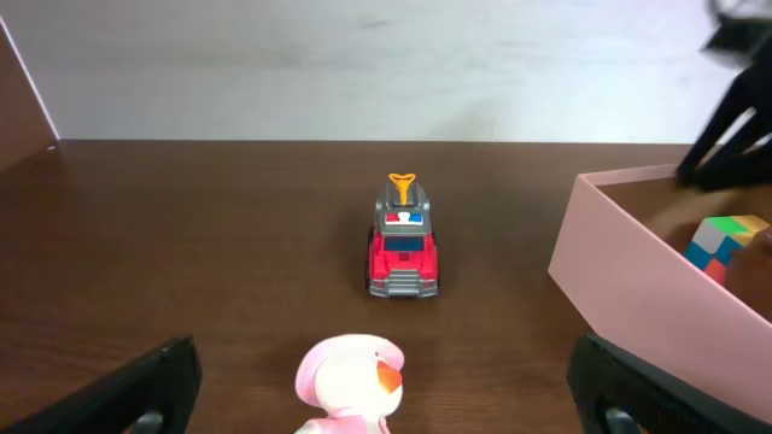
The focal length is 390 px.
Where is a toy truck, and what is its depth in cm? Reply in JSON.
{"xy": [403, 267], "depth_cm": 32.4}
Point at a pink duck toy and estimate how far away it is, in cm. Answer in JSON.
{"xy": [350, 377], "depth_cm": 23.0}
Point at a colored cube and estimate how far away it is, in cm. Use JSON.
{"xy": [725, 234], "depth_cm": 31.4}
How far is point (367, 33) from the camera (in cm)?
54.5
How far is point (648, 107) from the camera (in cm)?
58.7
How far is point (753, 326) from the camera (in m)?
0.198
